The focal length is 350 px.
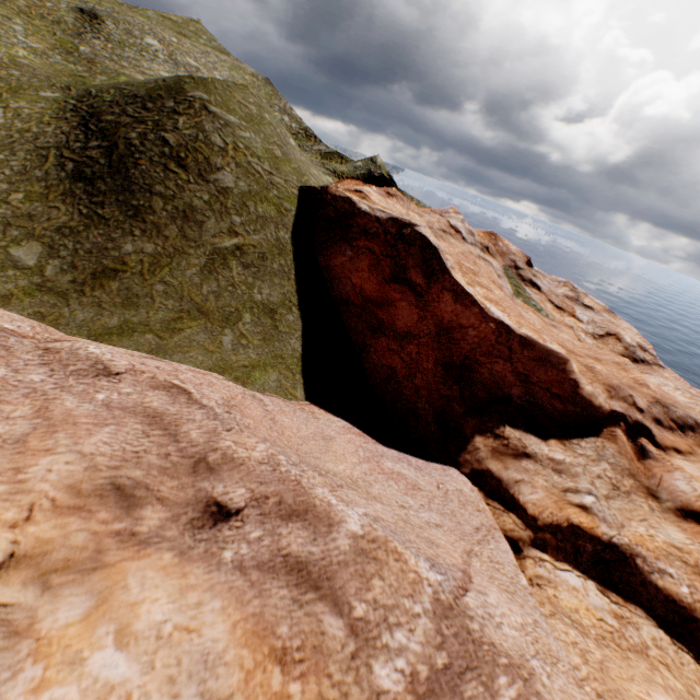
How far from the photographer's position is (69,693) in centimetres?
743

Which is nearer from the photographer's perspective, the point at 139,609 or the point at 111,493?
the point at 139,609

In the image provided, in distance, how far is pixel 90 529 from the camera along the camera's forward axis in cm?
960

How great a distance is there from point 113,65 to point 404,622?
49.4 m

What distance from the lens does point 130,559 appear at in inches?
373

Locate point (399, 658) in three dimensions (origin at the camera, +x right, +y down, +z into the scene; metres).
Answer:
(1.25, 7.75, 8.77)

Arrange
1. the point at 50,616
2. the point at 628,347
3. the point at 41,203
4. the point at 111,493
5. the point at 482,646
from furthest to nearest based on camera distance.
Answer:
the point at 628,347, the point at 41,203, the point at 111,493, the point at 482,646, the point at 50,616

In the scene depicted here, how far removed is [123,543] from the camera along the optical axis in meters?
9.73

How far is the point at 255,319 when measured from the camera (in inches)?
778

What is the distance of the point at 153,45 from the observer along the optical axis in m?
42.4

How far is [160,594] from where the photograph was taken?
905 cm

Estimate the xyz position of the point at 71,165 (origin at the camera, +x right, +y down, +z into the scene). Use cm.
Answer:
(-1526, -1010, 1919)

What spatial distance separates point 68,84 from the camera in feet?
90.5

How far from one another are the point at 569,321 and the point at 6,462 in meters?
39.5

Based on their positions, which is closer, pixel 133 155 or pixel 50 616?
pixel 50 616

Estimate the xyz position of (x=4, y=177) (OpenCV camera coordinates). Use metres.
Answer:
(-17.90, -8.94, 18.16)

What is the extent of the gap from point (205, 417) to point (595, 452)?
2188 cm

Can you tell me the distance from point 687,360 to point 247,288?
331 feet

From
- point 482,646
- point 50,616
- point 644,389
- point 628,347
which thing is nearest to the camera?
point 50,616

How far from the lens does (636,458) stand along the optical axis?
21875 mm

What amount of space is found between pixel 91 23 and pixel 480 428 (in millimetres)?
59361

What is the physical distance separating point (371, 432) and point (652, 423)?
63.6 ft
